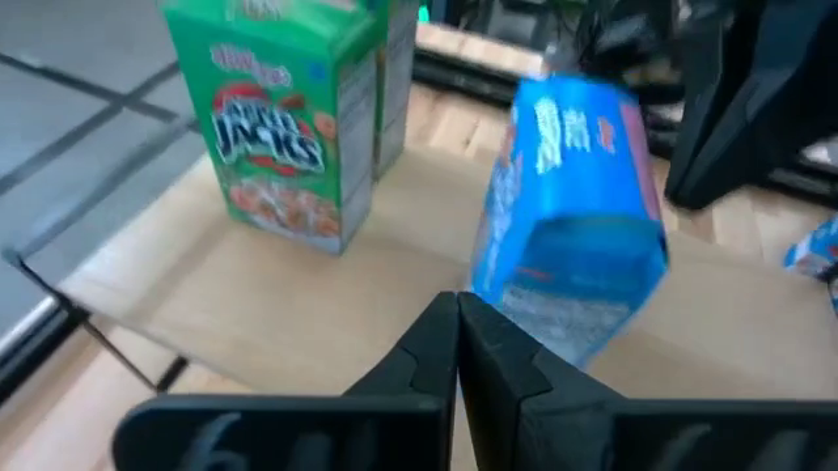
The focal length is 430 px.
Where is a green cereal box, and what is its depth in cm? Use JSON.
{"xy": [278, 56], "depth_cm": 15.5}
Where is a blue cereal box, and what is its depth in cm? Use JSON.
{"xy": [568, 259], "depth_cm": 11.0}
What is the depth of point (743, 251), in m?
0.482
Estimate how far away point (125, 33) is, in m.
2.127
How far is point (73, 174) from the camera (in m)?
1.522
